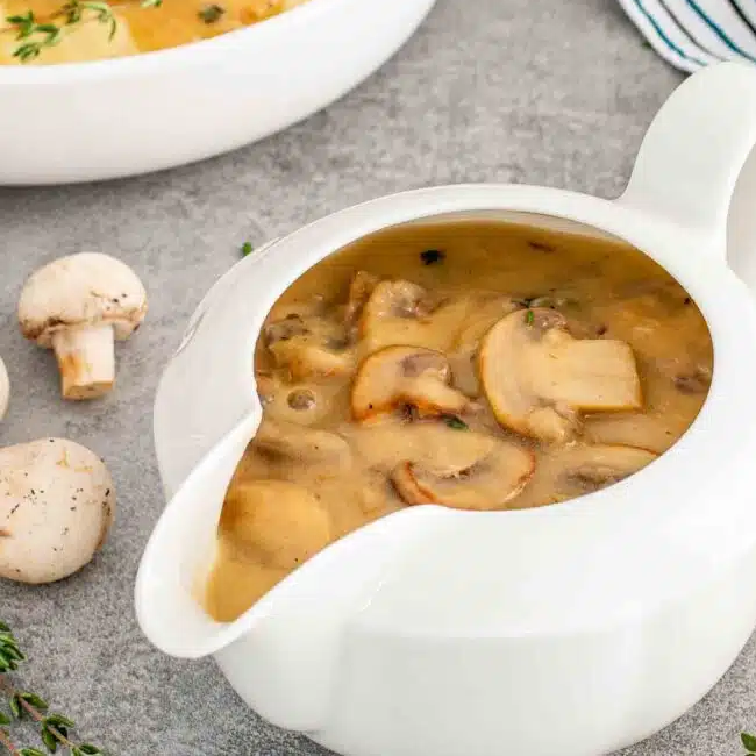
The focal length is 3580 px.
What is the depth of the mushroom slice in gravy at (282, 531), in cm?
70.0
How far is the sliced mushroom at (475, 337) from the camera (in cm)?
73.3
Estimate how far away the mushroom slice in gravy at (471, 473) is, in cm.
70.7
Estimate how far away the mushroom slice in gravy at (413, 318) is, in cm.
73.5
